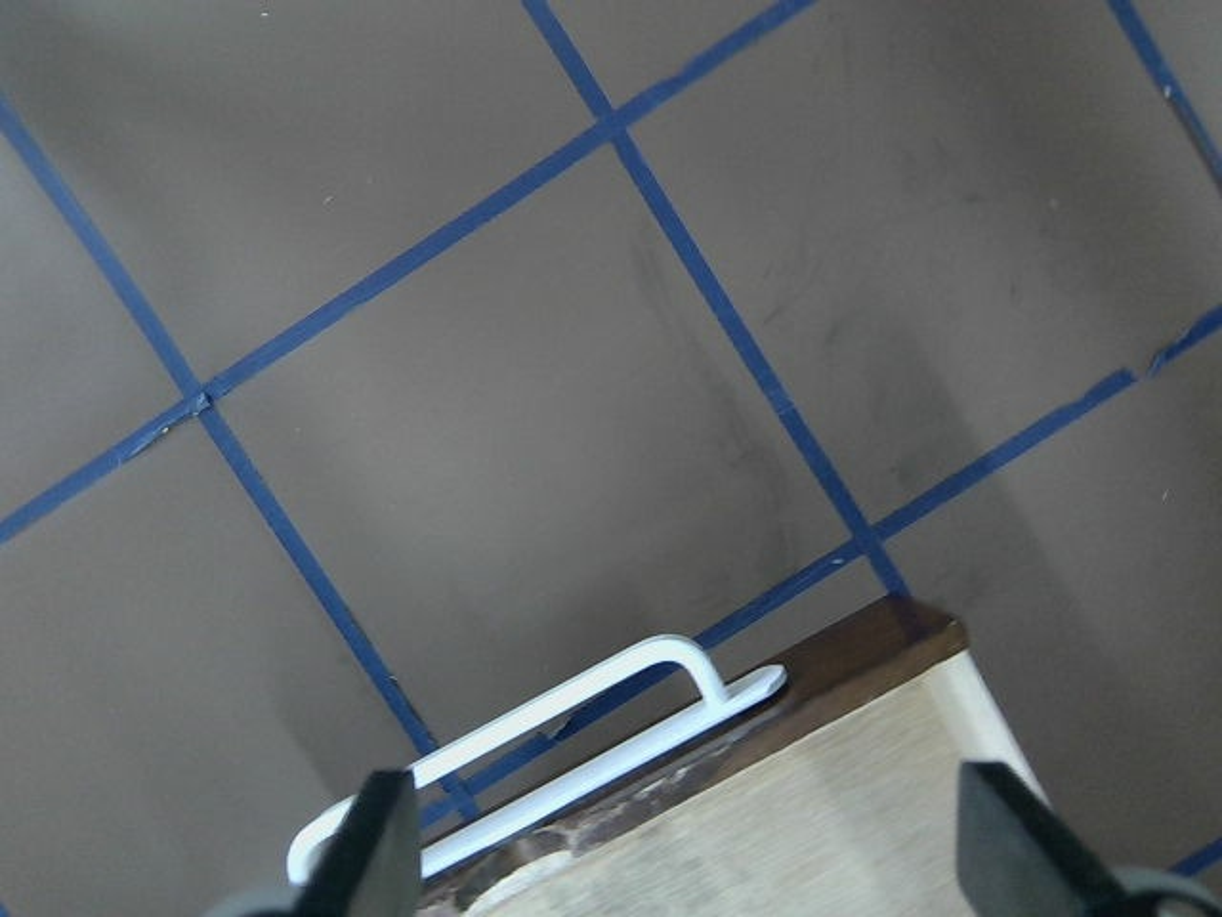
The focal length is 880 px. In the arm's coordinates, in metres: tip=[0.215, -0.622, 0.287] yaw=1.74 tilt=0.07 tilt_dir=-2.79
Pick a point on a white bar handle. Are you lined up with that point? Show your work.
White bar handle: at (718, 702)
Spot straight below the gripper: (648, 560)
Offset right in the image: about 0.021 m
Offset up in the image: about -0.028 m
Image right, in the arm's axes = (cos(yaw), sin(yaw)) = (cos(1.74), sin(1.74)) = (-0.168, 0.986)
Image up, in the arm's axes = (-sin(yaw), cos(yaw)) = (-0.986, -0.168)
Move = offset right * image right + offset up * image up = 0.021 * (-0.168, 0.986) + (-0.028) * (-0.986, -0.168) = (0.024, 0.025) m
Target = tip + move = (0.215, -0.622) + (0.024, 0.025) = (0.239, -0.597) m
Length of the move = sqrt(0.024^2 + 0.025^2) = 0.035 m
Lined up (within 0.02 m)? 0.035 >= 0.02, so no
